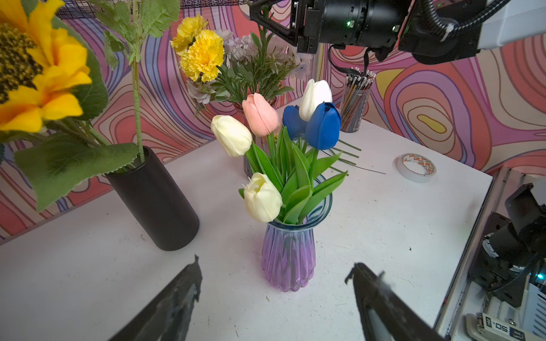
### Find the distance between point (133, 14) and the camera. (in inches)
Approx. 9.6 inches.

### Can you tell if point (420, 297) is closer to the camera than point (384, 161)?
Yes.

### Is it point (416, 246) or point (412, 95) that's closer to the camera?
Point (416, 246).

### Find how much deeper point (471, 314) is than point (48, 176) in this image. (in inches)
Approx. 7.4 inches.

